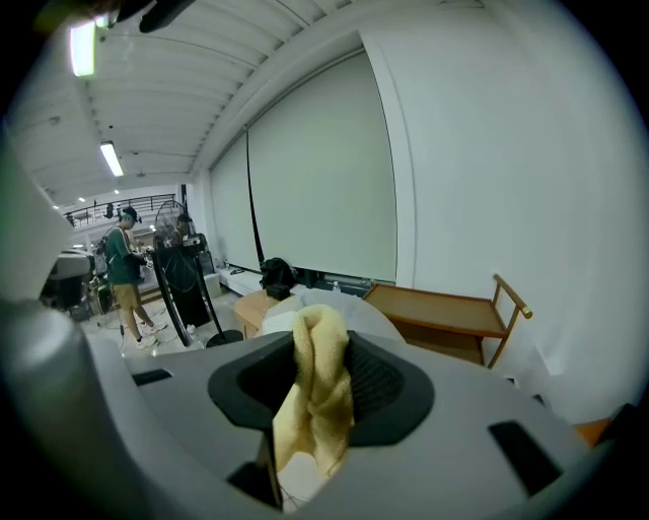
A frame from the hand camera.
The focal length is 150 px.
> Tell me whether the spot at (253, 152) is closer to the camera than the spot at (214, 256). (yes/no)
Yes.
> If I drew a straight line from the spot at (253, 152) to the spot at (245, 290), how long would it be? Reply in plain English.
Looks like 193 cm.
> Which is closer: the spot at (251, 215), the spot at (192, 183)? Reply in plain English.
I'd say the spot at (251, 215).
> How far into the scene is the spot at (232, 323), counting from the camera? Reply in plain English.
Estimated at 171 cm.
